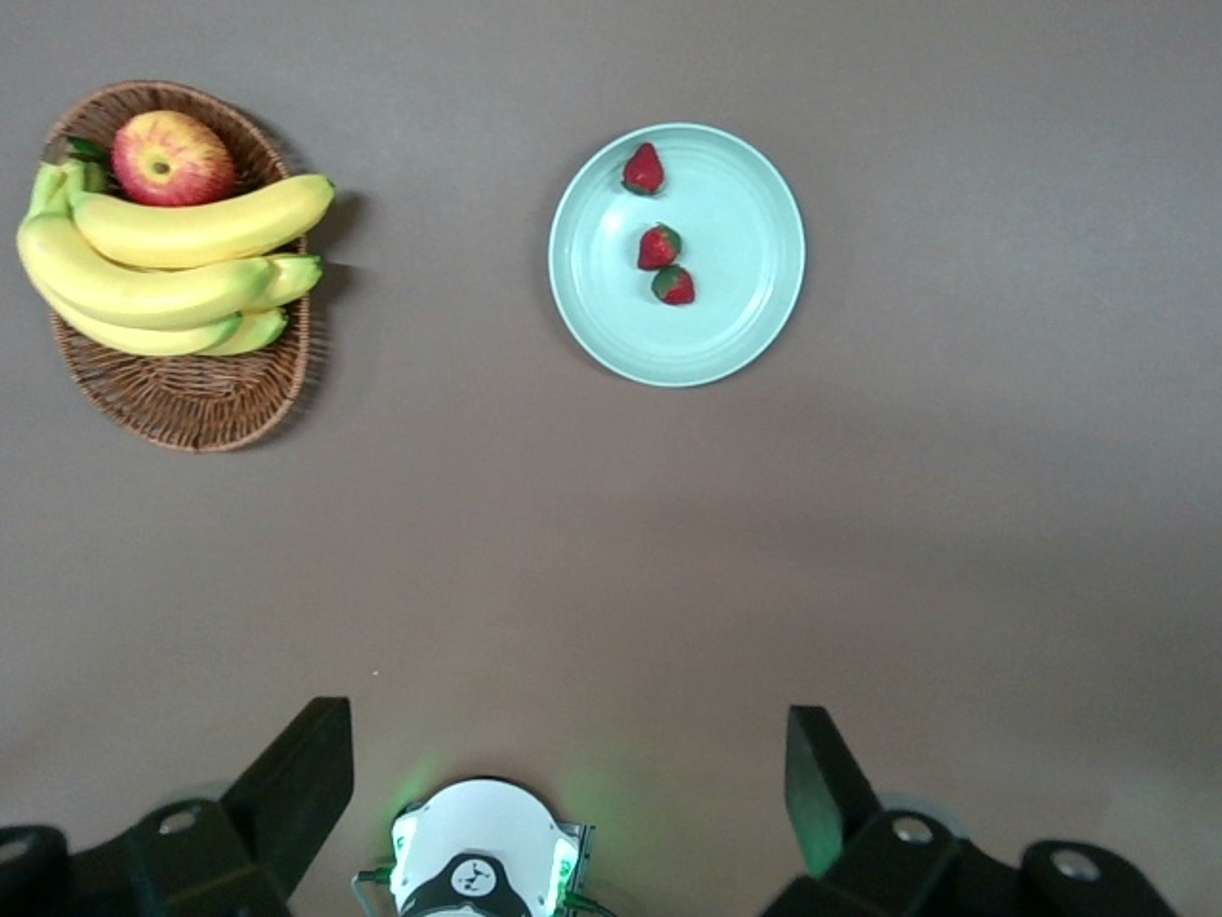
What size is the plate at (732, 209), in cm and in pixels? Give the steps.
True size ≈ 19.9 cm
Edges: (584, 347), (769, 162)
Size in pixels = √((769 − 584)² + (347 − 162)²) = 262 px
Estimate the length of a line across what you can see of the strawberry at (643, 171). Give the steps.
True size ≈ 3.8 cm
Edges: (643, 144), (643, 193)
Size in pixels = 193 − 144 = 49 px
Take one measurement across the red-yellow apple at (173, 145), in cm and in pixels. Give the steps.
True size ≈ 6.4 cm
Edges: (173, 111), (173, 205)
Size in pixels = 205 − 111 = 94 px
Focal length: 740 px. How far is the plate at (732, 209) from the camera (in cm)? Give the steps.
Depth = focal length × true size ÷ size in pixels = 740 × 19.9 ÷ 262 = 56.2 cm
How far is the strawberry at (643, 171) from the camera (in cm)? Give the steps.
Depth = focal length × true size ÷ size in pixels = 740 × 3.8 ÷ 49 = 57.4 cm
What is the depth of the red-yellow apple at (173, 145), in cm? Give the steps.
Depth = focal length × true size ÷ size in pixels = 740 × 6.4 ÷ 94 = 50.4 cm
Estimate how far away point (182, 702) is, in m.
0.72
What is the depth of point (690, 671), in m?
0.70
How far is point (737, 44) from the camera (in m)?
0.56
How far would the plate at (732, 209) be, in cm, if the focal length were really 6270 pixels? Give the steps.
Depth = focal length × true size ÷ size in pixels = 6270 × 19.9 ÷ 262 = 476.2 cm
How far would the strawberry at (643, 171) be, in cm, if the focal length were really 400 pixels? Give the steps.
Depth = focal length × true size ÷ size in pixels = 400 × 3.8 ÷ 49 = 31.0 cm
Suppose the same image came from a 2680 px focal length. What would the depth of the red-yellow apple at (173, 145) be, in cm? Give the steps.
Depth = focal length × true size ÷ size in pixels = 2680 × 6.4 ÷ 94 = 182.5 cm
